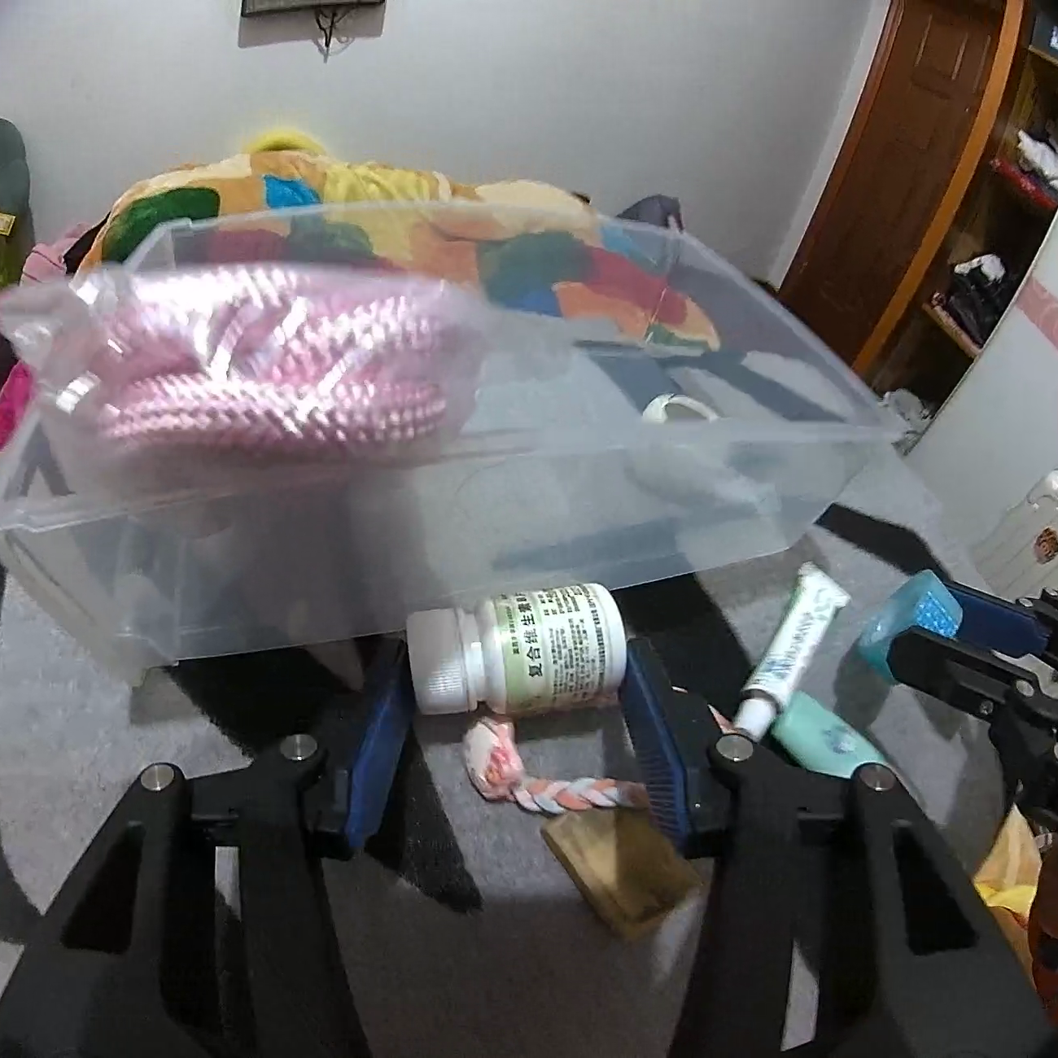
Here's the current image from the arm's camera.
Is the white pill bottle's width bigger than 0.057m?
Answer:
nope
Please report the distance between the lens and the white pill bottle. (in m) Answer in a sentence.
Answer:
In camera coordinates, the white pill bottle has a depth of 0.11m.
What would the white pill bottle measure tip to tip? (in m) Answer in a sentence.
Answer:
The actual length of the white pill bottle is close to 0.05m.
